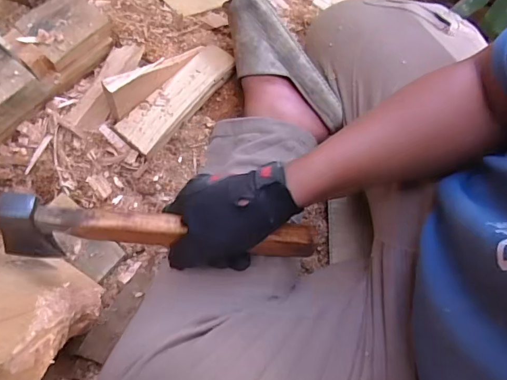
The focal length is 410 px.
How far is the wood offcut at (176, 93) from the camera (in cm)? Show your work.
Edges: (111, 111), (233, 67)
Real size ≈ 20.0 cm
Apparent size = √((233 − 111)² + (111 − 67)²) = 130 px
Depth = focal length × real size / apparent size = 410 × 20.0 / 130 = 63.1 cm
